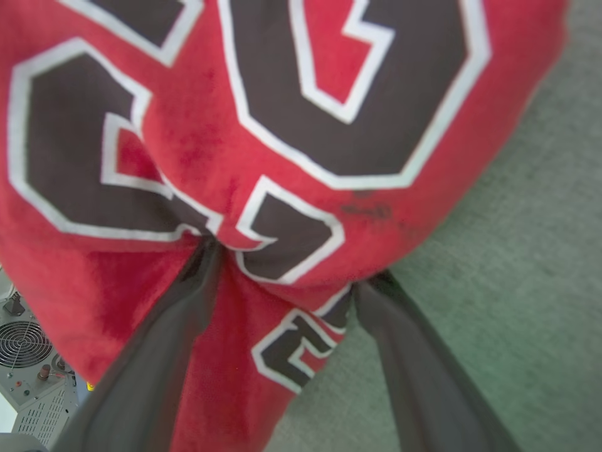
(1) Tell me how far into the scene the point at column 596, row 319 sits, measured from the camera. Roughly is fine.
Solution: 7 cm
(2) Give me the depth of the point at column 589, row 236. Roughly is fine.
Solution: 6 cm
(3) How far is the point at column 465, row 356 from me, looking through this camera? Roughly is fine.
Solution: 8 cm
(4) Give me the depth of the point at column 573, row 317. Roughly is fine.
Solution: 7 cm
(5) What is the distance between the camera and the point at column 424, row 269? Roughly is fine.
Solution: 8 cm
